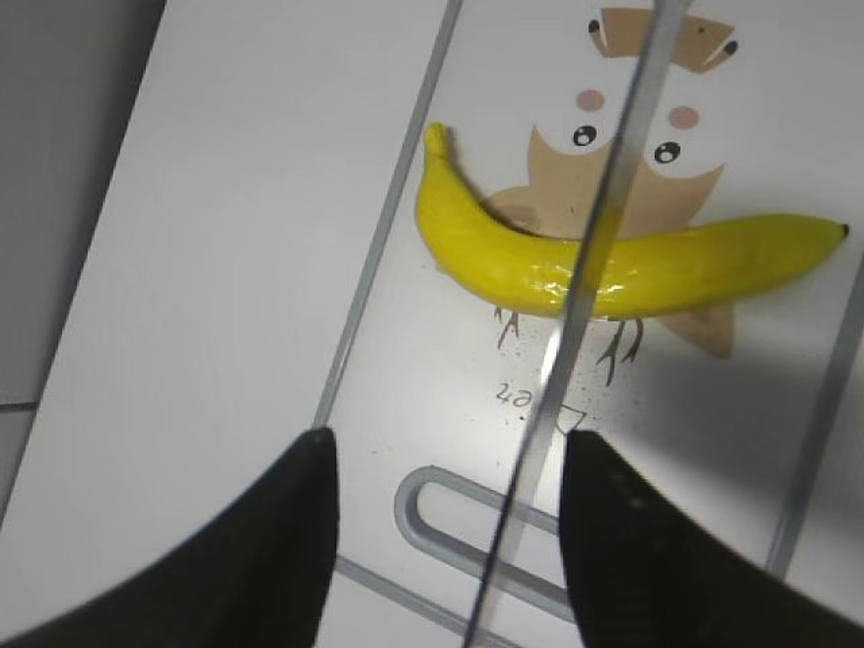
From where the picture was taken, the blade at (593, 245) is about 11 in away.
Relative to the end effector, the banana at (513, 263) falls on the right.
The banana at (513, 263) appears at a camera distance of 11 in.
